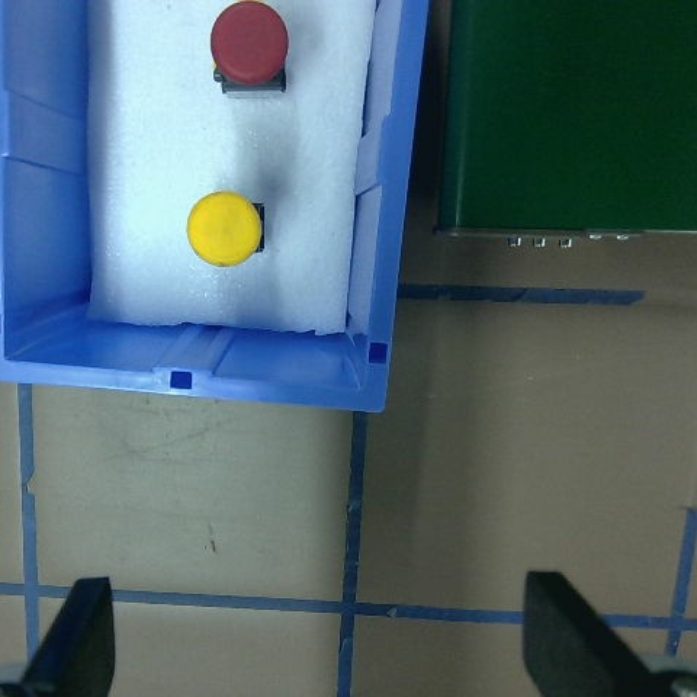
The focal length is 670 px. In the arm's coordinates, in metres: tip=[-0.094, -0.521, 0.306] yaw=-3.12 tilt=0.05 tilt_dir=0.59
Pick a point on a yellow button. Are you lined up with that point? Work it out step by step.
Yellow button: pixel (222, 228)
Spot straight below the gripper: (300, 370)
Gap right in the picture ≈ -0.039 m
Gap up in the picture ≈ 0.095 m
Picture right, in the arm's axes = (cos(yaw), sin(yaw)) = (cos(-3.12), sin(-3.12)) = (-1.000, -0.022)
Picture up, in the arm's axes = (-sin(yaw), cos(yaw)) = (0.022, -1.000)
Move = gap right * picture right + gap up * picture up = -0.039 * (-1.000, -0.022) + 0.095 * (0.022, -1.000) = (0.041, -0.094) m
New position = tip + move = (-0.094, -0.521) + (0.041, -0.094) = (-0.053, -0.615) m
Length of the move = sqrt(0.041^2 + (-0.094)^2) = 0.103 m
Lined up (within 0.02 m)? 0.103 >= 0.02, so no
